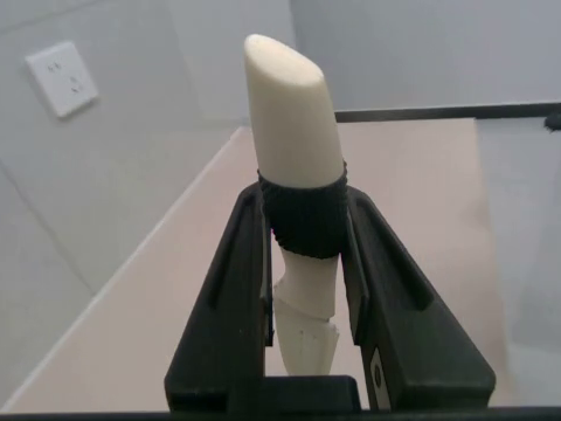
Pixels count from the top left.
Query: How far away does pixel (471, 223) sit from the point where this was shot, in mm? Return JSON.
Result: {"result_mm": 614}
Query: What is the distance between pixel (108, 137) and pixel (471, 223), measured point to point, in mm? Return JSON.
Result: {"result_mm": 607}
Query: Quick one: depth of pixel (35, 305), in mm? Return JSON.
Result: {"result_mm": 520}
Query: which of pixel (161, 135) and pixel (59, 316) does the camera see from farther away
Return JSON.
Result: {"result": "pixel (161, 135)"}
